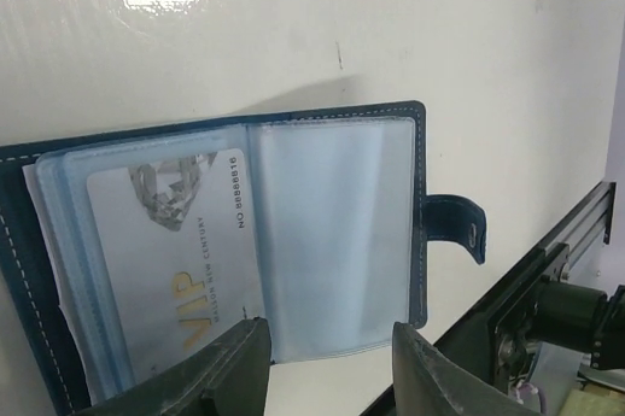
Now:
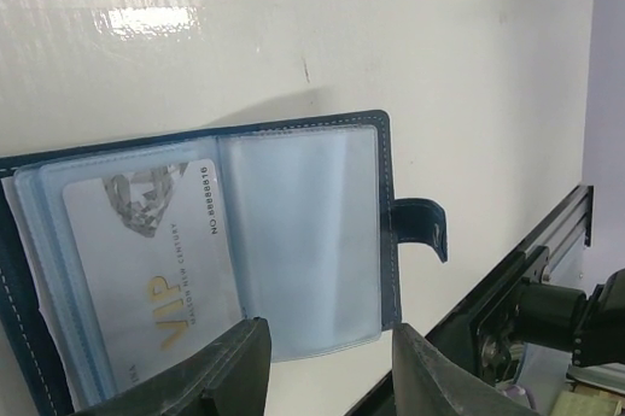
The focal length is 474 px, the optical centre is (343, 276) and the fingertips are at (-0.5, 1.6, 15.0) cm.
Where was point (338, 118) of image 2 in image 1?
[374, 108]
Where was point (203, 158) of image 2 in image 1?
[232, 148]
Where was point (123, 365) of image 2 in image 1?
[144, 364]
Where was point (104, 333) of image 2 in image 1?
[125, 331]
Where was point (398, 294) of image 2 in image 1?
[425, 294]
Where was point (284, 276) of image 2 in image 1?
[309, 274]
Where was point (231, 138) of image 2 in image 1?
[261, 126]
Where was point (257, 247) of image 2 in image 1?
[284, 244]
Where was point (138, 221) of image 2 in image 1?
[163, 213]
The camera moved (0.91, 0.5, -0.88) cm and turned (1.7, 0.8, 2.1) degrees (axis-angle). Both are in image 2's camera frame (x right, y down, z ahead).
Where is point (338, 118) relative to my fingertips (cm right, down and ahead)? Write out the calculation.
Match in image 1: (374, 108)
Lens distortion: small
Without the rotation = (374, 108) rotated by (-1.7, -0.8, -2.1) degrees = (361, 123)
Parallax in x = 361 − 338 = 23 px
Pixels from centre = 361 − 343 = 18 px
Depth = (focal length × move right − pixels from centre × move ahead) ÷ parallax = (474 × 0.91 − 18 × (-0.88)) ÷ 23 = (431.34 − (-15.84)) ÷ 23 = 447.18 ÷ 23 = 19.4 cm
Right of the camera = (x − centre x) × depth ÷ focal length = (338 − 343) × 19.4 ÷ 474 = -0.2 cm
Down from the camera = (y − centre y) × depth ÷ focal length = (118 − 276) × 19.4 ÷ 474 = -6.5 cm
From the fingertips = (right, down, depth) − fingertips = (-0.2, -6.5, 19.4) − (-0.5, 1.6, 15.0) = (0.3, -8.1, 4.4) cm
Between the fingers? no
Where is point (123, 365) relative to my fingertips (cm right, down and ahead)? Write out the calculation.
Match in image 1: (144, 364)
Lens distortion: small
Without the rotation = (144, 364) rotated by (-1.7, -0.8, -2.1) degrees = (139, 387)
Parallax in y = 387 − 365 = 22 px
Pixels from centre = 387 − 276 = 111 px
Depth = (focal length × move down − pixels from centre × move ahead) ÷ parallax = (474 × 0.5 − 111 × (-0.88)) ÷ 22 = (237 − (-97.68)) ÷ 22 = 334.68 ÷ 22 = 15.2 cm
Right of the camera = (x − centre x) × depth ÷ focal length = (123 − 343) × 15.2 ÷ 474 = -7.1 cm
Down from the camera = (y − centre y) × depth ÷ focal length = (365 − 276) × 15.2 ÷ 474 = 2.9 cm
From the fingertips = (right, down, depth) − fingertips = (-7.1, 2.9, 15.2) − (-0.5, 1.6, 15.0) = (-6.6, 1.3, 0.2) cm
Between the fingers? no
